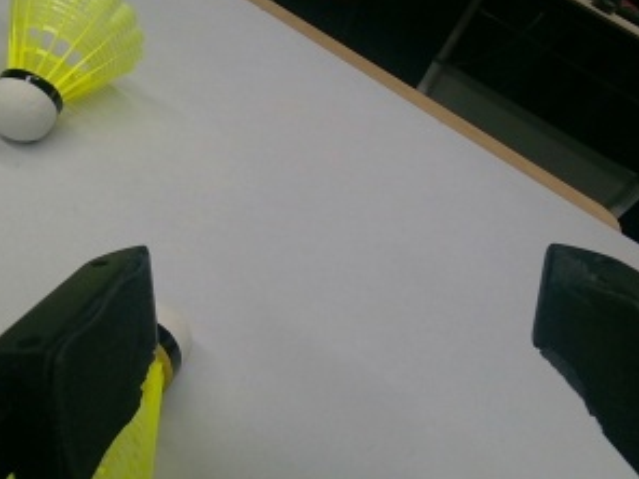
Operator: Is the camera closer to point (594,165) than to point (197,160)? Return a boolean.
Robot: False
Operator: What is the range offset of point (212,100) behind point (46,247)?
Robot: 12.2 centimetres behind.
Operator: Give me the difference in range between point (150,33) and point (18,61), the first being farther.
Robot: Something like 12.4 centimetres.
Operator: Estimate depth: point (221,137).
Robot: The depth is 26.9 centimetres.
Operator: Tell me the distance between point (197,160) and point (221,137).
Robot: About 3.1 centimetres, straight-line.
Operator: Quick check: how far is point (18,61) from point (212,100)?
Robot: approx 11.5 centimetres
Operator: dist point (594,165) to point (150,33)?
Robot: Estimated: 164.4 centimetres.
